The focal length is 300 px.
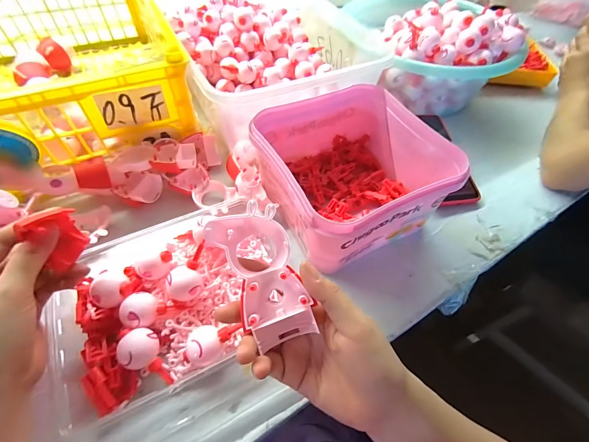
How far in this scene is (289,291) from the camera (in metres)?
0.233

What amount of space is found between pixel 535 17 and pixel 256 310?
3.747ft

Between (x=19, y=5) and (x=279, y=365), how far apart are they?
0.797 m

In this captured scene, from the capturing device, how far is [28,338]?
216 millimetres

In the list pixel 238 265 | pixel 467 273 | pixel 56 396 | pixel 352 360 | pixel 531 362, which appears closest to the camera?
pixel 352 360

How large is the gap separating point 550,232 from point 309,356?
733 millimetres

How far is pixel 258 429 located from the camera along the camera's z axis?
265 mm

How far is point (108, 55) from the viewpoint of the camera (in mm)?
633

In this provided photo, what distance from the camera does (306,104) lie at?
38.8cm

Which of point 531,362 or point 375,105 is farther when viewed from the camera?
point 531,362

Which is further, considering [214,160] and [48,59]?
[48,59]

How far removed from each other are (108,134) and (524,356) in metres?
1.080

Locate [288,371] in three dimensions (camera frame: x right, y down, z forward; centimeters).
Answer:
(-0.5, 11.1, 22.3)

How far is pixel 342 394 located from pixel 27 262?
0.818 feet

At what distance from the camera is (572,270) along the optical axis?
2.203 ft

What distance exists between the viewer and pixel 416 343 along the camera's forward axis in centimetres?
101.1

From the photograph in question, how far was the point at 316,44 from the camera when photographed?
565 mm

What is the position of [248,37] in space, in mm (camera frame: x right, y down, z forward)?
(-82, -327, 539)

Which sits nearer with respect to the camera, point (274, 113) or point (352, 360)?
point (352, 360)

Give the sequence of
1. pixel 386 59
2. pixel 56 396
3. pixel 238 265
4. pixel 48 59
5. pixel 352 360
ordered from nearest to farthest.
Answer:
pixel 352 360
pixel 238 265
pixel 56 396
pixel 386 59
pixel 48 59

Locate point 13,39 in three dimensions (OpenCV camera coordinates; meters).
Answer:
(-0.554, -0.358, 0.596)

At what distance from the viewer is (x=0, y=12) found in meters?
0.562

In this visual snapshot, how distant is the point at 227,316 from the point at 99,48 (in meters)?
0.712
